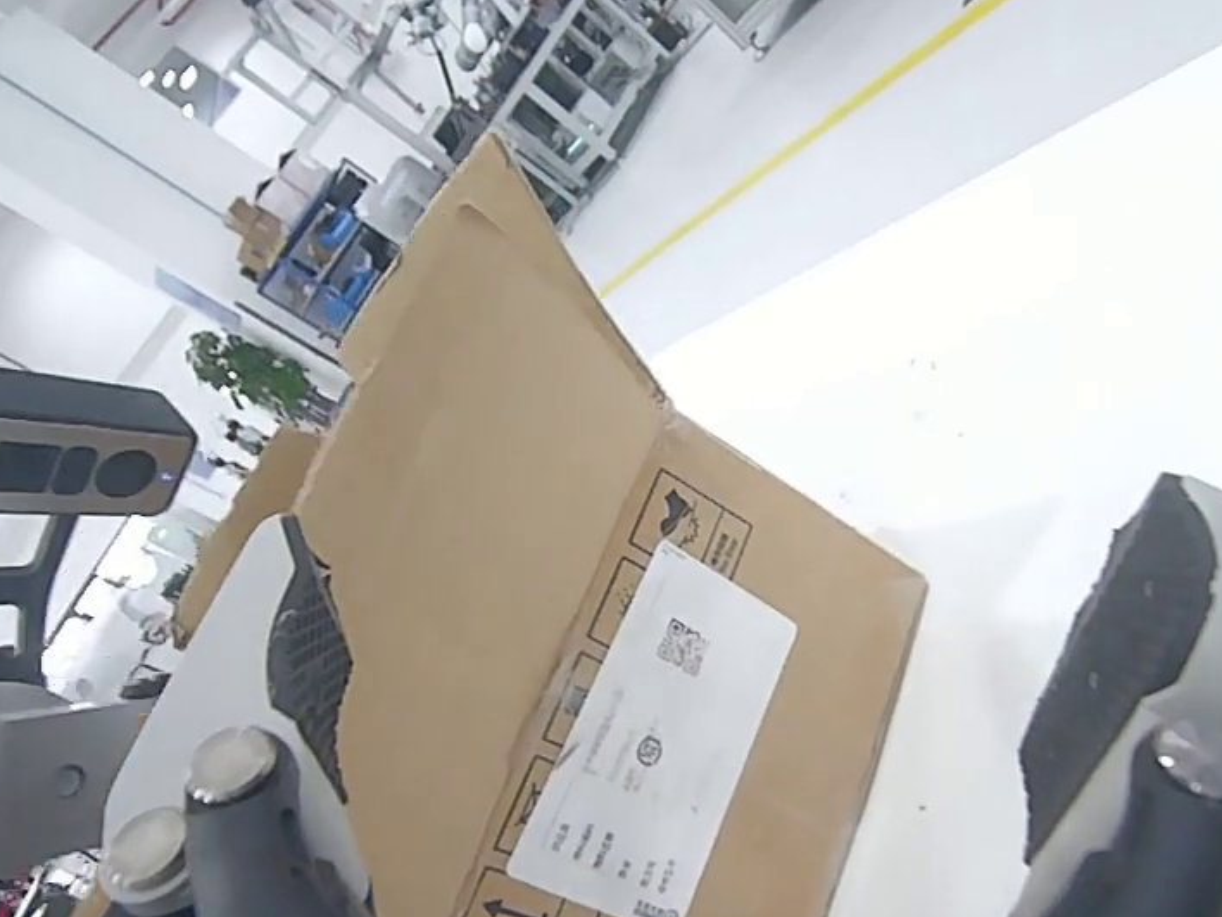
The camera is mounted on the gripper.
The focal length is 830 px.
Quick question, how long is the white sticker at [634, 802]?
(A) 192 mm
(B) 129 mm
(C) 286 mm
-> B
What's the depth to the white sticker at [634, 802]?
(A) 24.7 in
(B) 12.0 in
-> B
